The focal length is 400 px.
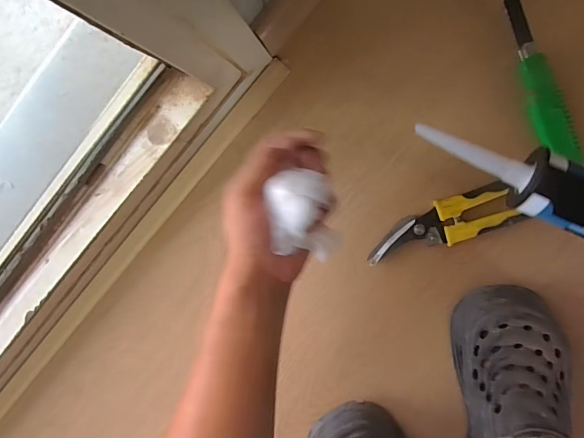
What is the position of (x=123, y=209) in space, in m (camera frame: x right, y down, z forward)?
(-0.185, -0.011, 0.445)

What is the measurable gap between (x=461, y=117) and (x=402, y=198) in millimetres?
109

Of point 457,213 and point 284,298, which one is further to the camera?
point 457,213

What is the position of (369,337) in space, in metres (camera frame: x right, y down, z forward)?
(0.096, 0.146, 0.488)

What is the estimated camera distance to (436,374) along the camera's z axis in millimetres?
482

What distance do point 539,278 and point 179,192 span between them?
1.423 feet

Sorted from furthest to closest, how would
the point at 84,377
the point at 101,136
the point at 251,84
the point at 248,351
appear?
the point at 84,377, the point at 251,84, the point at 101,136, the point at 248,351

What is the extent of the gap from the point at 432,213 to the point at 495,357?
16.5 centimetres

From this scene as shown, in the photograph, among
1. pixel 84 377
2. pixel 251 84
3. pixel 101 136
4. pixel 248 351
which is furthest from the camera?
pixel 84 377

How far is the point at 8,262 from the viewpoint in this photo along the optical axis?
0.45 meters

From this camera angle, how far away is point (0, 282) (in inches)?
17.85

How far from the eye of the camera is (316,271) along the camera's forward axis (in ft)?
1.55

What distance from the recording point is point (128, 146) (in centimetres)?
42.8

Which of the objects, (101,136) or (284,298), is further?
(101,136)

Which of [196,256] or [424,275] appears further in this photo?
[196,256]

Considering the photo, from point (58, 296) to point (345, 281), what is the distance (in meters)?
0.34

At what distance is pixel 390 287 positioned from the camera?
0.48 metres

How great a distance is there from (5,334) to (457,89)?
0.58 m

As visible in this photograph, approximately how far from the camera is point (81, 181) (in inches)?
16.86

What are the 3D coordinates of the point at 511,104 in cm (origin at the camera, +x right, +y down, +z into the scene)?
(23.7, -12.3, 42.3)

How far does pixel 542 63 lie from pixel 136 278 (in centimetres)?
51.7

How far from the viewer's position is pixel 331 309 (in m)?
0.48

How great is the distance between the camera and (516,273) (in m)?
0.45
